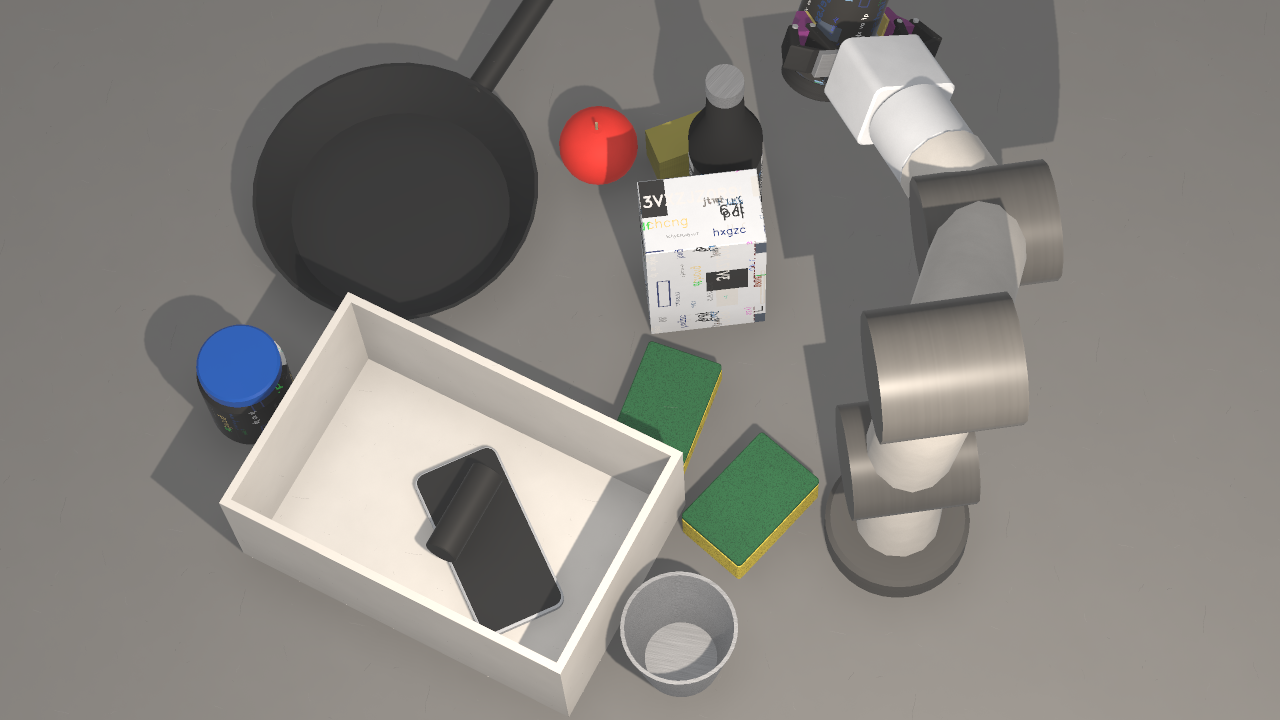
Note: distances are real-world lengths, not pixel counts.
Straight-line distance, pixel (558, 668) to pixel (1141, 657): 0.47 meters.
From the lens, pixel (662, 522) is about 2.29 meters away.
Measured from the camera, the sponge at (750, 505) is 2.31 meters away.
